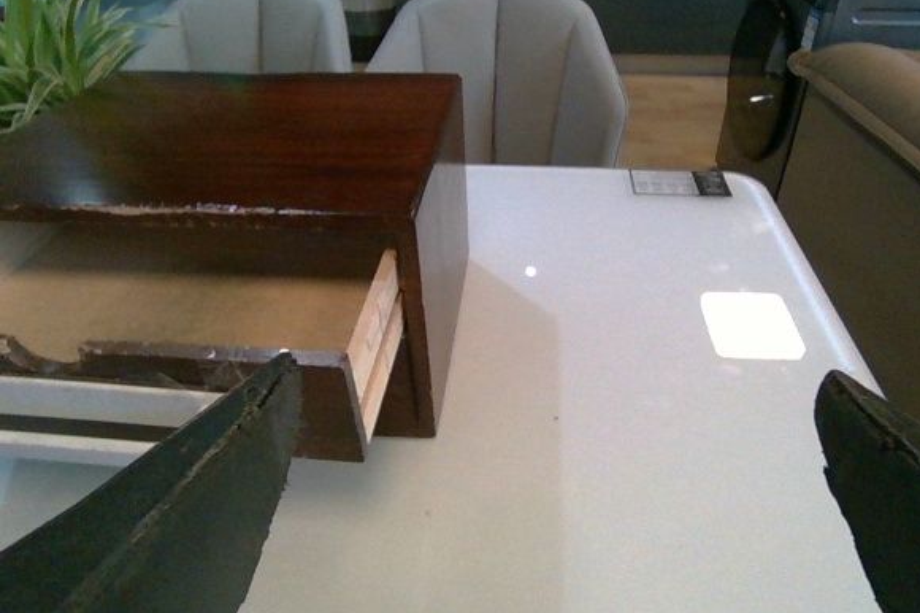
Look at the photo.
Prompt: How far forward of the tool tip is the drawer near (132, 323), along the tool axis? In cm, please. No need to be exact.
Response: 26

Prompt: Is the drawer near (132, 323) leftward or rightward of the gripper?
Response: left

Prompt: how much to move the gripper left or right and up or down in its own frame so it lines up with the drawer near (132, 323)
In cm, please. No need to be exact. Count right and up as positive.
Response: [-26, -19]

